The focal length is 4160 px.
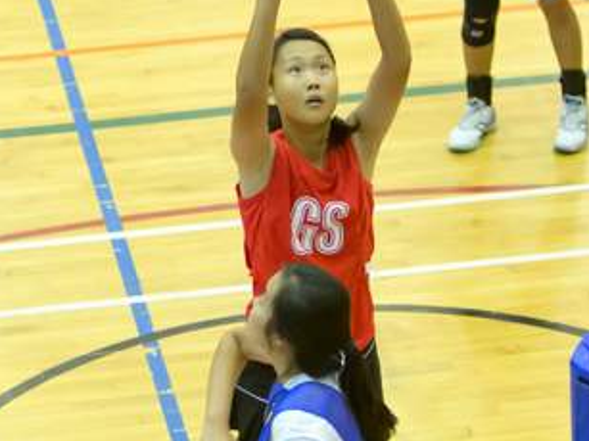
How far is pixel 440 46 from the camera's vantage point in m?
18.5

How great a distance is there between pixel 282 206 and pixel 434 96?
293 inches

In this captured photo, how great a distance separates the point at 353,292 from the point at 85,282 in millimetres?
4861

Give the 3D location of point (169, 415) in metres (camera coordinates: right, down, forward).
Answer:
(-0.41, 0.65, 13.81)

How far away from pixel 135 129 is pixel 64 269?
76.5 inches

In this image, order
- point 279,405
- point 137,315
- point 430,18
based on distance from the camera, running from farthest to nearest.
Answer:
1. point 430,18
2. point 137,315
3. point 279,405

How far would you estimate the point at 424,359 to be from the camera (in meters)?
14.3

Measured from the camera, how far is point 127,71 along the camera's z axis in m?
18.3

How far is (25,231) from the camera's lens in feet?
52.9

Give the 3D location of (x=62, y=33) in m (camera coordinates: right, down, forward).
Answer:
(-1.06, -0.85, 18.99)

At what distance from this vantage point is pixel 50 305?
596 inches

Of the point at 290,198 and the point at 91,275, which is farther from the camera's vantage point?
the point at 91,275

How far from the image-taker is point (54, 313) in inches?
592

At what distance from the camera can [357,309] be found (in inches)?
418

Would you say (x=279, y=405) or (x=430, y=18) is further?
(x=430, y=18)

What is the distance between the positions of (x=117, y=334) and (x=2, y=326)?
0.45 m

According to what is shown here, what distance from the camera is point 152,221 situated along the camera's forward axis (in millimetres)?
16139

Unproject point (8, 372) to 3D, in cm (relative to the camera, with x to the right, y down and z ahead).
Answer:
(-99, 53, 1439)

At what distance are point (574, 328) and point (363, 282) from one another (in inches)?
154

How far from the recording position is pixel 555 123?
1735cm

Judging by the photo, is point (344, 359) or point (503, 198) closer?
point (344, 359)

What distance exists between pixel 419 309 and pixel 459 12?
4.34 metres

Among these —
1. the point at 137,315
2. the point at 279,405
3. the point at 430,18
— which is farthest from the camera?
the point at 430,18
